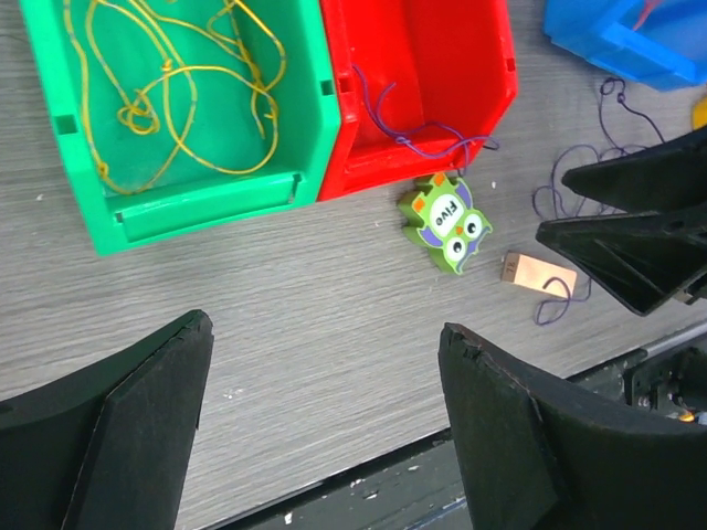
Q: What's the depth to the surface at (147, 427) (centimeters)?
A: approx. 9.5 centimeters
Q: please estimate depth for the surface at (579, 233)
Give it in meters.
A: approx. 0.293 meters
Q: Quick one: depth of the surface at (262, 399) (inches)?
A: approx. 12.2 inches
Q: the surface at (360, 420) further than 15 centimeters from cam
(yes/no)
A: yes
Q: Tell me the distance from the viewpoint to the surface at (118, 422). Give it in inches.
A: approx. 3.2 inches
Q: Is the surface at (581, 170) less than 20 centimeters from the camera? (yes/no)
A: no
